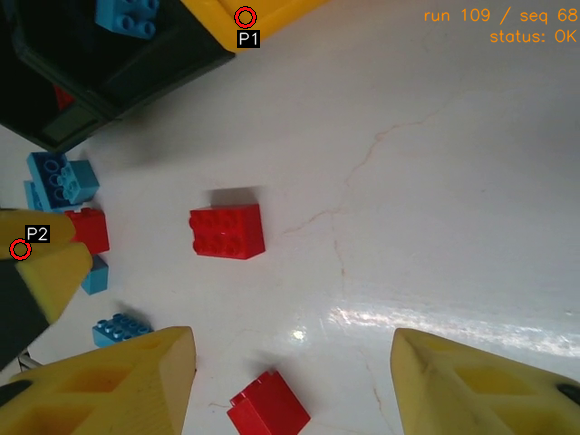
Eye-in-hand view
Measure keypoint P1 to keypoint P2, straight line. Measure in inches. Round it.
6 inches

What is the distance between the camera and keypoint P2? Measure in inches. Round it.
7 inches

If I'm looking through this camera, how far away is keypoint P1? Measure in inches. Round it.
6 inches

